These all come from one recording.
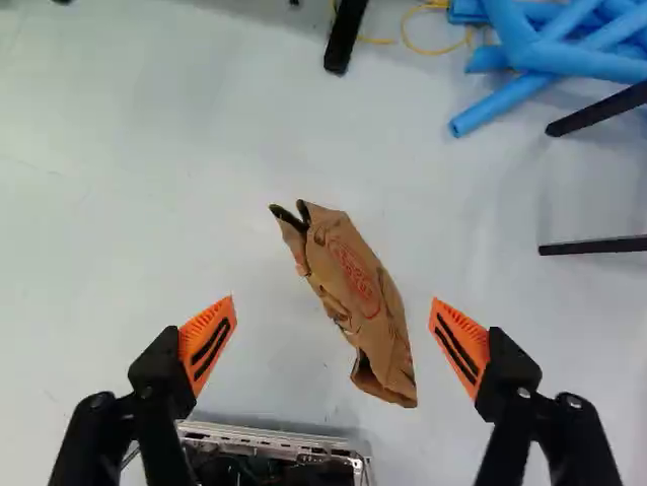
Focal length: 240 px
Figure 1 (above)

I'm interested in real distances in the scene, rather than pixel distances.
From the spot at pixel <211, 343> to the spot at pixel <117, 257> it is 76.8 centimeters.
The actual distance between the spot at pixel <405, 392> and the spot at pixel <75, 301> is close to 90.7 centimeters.
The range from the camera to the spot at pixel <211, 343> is 14.2 centimeters.
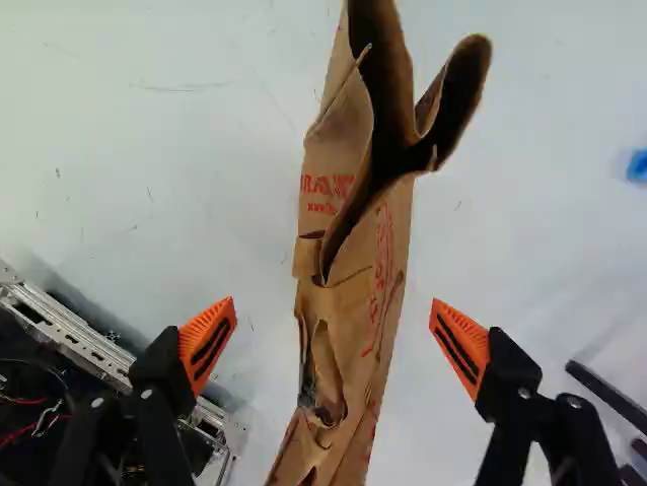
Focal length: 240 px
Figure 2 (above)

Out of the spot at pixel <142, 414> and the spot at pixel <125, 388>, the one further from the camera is the spot at pixel <125, 388>.
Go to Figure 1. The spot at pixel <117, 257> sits 70.5 centimeters from the camera.
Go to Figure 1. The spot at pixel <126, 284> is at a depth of 70.0 centimeters.
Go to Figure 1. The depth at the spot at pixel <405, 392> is 35.7 centimeters.
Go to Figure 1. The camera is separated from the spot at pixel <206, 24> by 73.1 centimeters.
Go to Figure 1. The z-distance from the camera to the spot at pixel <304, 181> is 70.4 centimeters.
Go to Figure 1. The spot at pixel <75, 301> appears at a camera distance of 69.9 centimeters.
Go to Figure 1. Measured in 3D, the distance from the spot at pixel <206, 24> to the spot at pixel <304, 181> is 54.6 centimeters.
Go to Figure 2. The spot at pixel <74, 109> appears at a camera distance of 40.0 centimeters.
